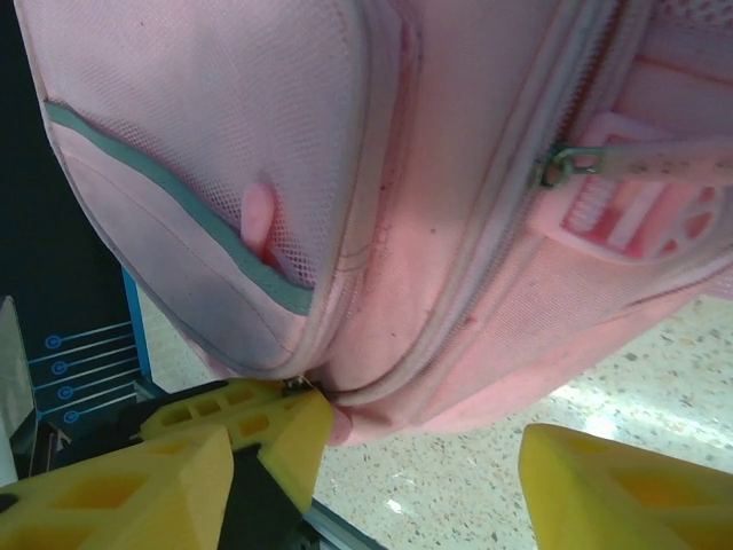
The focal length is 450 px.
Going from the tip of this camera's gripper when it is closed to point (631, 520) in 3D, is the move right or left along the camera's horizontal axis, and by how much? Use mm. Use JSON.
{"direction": "right", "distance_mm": 32}

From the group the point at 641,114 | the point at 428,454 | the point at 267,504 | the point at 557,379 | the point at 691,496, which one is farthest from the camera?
the point at 428,454

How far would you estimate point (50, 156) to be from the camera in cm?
55.4

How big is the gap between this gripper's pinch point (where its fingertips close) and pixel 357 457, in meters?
0.25

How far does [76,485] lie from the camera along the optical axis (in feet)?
0.22

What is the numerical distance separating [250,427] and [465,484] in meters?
0.16

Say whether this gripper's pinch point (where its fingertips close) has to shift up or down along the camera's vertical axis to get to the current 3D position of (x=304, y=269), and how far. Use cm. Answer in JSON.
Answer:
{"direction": "up", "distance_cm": 3.7}

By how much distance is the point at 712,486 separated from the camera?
6.4 centimetres

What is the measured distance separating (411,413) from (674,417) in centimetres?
10.6

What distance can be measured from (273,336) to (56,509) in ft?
0.28

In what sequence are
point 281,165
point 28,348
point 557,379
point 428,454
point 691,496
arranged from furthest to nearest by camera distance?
point 28,348
point 428,454
point 557,379
point 281,165
point 691,496

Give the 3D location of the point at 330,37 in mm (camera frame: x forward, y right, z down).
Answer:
(97, -8, -53)

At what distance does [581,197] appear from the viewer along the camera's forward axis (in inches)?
4.15

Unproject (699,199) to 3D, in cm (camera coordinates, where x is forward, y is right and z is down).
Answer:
(10.3, 7.7, -1.9)

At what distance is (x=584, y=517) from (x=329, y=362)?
104 millimetres

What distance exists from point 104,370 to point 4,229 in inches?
8.80

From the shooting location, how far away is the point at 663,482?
0.07m

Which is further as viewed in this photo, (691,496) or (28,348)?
(28,348)

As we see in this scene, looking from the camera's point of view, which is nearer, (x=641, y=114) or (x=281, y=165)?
(x=641, y=114)

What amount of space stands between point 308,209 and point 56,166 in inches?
23.35

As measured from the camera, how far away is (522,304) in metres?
0.13

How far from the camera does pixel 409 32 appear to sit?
0.330 feet

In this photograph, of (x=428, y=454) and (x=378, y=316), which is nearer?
(x=378, y=316)

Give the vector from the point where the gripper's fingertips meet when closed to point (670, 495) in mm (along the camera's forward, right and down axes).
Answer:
(-24, 46, -1)

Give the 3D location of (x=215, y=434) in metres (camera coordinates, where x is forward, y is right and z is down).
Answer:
(0.085, -0.029, 0.030)

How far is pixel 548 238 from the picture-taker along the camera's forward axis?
0.11 metres

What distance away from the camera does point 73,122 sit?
0.663 ft
